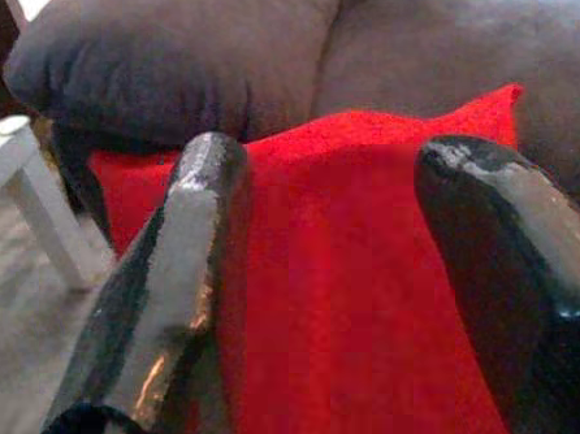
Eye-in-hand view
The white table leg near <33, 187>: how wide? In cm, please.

about 6.4 centimeters

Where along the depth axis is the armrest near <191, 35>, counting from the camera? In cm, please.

about 43.4 centimeters

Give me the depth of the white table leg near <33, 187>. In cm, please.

about 80.9 centimeters

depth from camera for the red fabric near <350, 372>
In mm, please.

about 372 millimeters

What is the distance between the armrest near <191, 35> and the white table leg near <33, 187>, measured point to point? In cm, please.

about 51.0 centimeters

